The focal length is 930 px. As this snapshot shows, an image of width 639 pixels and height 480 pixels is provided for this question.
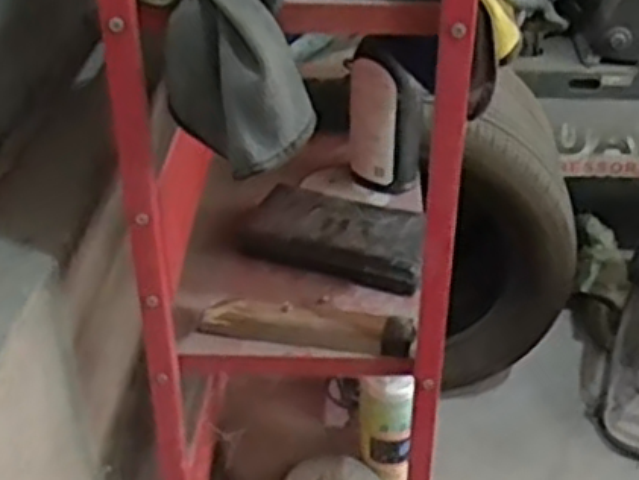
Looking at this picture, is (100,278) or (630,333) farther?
(630,333)

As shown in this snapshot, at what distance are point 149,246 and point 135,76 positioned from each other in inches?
6.53

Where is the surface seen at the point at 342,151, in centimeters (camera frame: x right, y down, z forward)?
(3.1, -11.9, 125.0)

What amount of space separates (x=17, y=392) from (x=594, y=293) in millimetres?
1654

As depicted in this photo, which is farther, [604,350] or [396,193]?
[604,350]

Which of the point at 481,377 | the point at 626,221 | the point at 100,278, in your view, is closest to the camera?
the point at 100,278

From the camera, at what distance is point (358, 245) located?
105.0 centimetres

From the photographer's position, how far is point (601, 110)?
212.8 cm

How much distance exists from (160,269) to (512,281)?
105.6 centimetres

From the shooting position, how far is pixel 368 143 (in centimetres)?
119.2

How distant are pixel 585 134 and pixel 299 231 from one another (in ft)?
4.164

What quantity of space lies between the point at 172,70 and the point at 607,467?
138.9cm

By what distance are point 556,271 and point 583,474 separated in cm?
40.4

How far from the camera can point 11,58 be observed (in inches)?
44.57

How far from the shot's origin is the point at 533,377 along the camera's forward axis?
196.3cm

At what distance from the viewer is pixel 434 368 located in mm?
931

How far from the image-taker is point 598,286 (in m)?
2.205

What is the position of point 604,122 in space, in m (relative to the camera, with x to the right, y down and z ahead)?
(0.658, -0.271, 2.134)

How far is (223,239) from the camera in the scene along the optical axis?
1.160 m

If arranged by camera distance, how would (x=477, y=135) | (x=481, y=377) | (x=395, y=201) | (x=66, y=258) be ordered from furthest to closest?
1. (x=481, y=377)
2. (x=477, y=135)
3. (x=395, y=201)
4. (x=66, y=258)

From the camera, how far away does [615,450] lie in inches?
73.59

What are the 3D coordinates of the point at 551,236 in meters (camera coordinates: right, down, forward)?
(0.435, -0.007, 1.736)

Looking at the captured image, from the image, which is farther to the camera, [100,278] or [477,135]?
[477,135]
